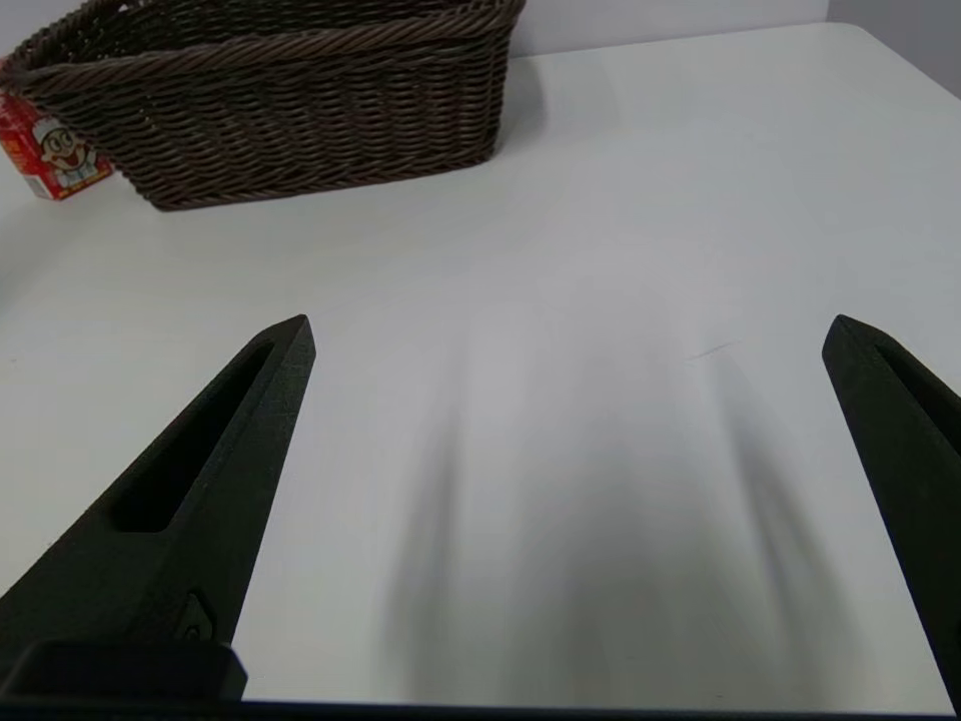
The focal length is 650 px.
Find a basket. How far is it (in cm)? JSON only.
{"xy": [265, 111], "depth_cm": 36.2}
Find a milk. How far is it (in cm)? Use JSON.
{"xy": [42, 150], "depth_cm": 42.8}
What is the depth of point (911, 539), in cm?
9.8
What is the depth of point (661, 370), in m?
0.260
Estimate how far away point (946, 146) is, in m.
0.368
